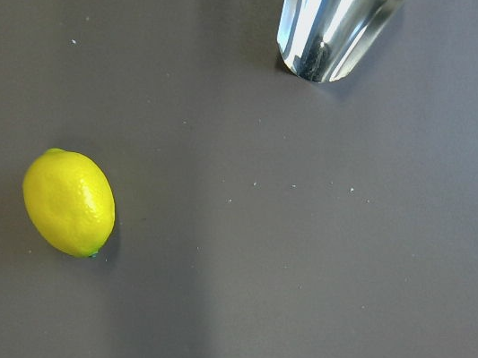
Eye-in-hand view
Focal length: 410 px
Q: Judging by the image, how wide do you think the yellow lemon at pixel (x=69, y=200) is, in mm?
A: 81 millimeters
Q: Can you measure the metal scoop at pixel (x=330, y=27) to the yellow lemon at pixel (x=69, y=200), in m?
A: 0.250 meters
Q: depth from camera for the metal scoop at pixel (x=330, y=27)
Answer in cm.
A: 34.3 centimeters
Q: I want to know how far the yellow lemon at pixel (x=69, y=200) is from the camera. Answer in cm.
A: 31.5 centimeters
